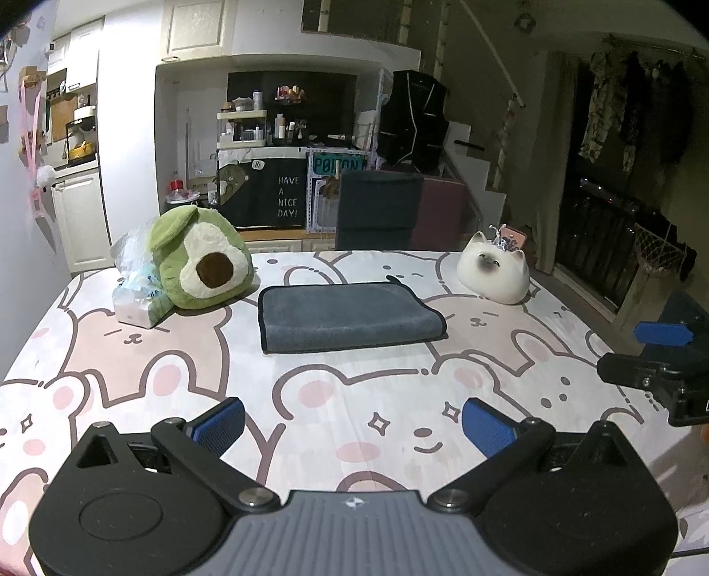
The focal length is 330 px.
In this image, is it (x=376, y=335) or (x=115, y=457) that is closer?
(x=115, y=457)

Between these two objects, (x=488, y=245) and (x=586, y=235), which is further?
(x=586, y=235)

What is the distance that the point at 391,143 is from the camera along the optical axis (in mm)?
1856

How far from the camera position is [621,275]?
202.1 cm

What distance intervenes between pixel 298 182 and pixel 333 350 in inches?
72.21

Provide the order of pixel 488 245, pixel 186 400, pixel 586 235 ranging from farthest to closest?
pixel 586 235 > pixel 488 245 > pixel 186 400

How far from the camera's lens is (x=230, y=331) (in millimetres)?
492

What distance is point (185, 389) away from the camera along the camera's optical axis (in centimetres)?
38.5

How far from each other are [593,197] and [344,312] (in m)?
2.83

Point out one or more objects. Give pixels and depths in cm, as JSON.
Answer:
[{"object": "pink bunny-print cloth", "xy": [355, 398], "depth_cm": 41.0}, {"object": "dark chair", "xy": [376, 210], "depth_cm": 133.0}, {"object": "plastic bag", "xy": [136, 283], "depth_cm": 44.5}, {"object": "dark grey towel", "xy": [345, 316], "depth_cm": 53.5}, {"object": "green avocado plush", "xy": [199, 261], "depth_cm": 49.3}, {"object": "white cat-shaped pot", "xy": [493, 275], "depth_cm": 62.7}]

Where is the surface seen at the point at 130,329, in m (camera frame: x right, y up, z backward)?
(-0.374, -0.009, -0.464)

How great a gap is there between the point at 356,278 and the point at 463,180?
6.307 feet

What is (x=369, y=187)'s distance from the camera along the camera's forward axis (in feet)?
4.13

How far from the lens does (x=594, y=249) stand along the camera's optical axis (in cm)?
225.1

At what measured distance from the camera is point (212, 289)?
510 millimetres

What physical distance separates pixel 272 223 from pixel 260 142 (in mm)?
569

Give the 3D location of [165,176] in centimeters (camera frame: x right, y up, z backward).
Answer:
(-126.3, 99.1, -178.8)

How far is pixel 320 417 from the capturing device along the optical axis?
381 millimetres
